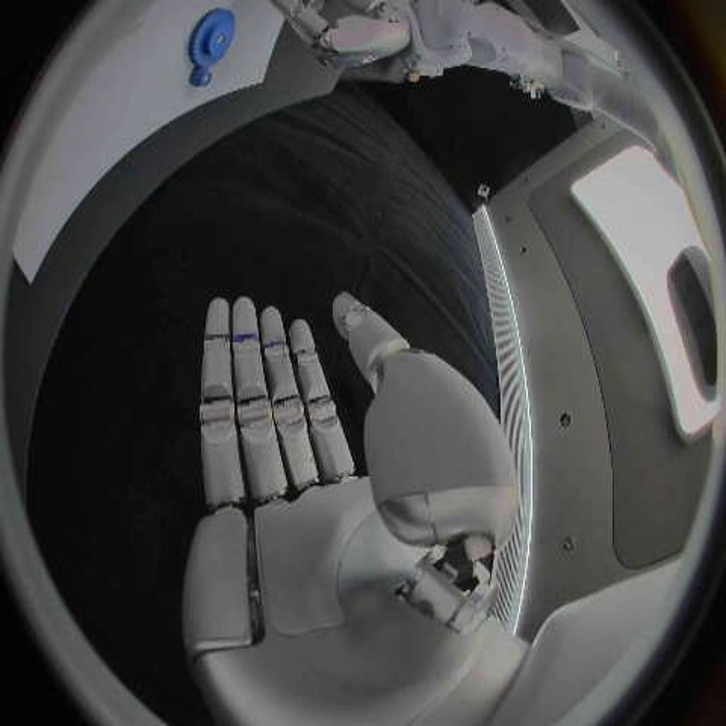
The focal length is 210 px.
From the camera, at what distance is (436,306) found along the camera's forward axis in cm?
123.5

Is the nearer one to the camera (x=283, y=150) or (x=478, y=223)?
(x=283, y=150)

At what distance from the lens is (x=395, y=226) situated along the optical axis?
118.3cm

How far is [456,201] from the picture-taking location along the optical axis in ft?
7.555

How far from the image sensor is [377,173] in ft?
4.041

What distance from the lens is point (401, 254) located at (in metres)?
1.140

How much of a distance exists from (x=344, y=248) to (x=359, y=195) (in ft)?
1.331

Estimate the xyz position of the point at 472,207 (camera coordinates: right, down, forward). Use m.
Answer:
(1.949, -2.073, 2.711)

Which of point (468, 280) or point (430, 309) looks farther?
point (468, 280)

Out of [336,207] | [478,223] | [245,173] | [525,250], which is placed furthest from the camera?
[478,223]

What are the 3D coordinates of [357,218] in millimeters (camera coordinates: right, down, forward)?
(6, -614, 983)

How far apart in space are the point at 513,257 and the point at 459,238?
72.1cm

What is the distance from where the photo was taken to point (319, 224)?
0.823 meters

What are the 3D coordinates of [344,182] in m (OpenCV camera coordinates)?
(-0.071, -0.826, 0.991)

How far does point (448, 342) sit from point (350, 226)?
812 millimetres

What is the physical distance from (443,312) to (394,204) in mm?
694

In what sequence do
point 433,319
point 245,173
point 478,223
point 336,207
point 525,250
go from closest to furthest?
point 245,173 < point 336,207 < point 433,319 < point 525,250 < point 478,223

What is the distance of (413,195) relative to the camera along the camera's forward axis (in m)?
1.488

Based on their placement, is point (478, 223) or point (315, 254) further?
point (478, 223)

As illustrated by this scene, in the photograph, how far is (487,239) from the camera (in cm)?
230.2

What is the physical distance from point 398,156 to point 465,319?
1412 millimetres

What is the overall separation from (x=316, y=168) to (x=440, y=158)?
255.6cm

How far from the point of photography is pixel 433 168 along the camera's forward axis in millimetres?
2153
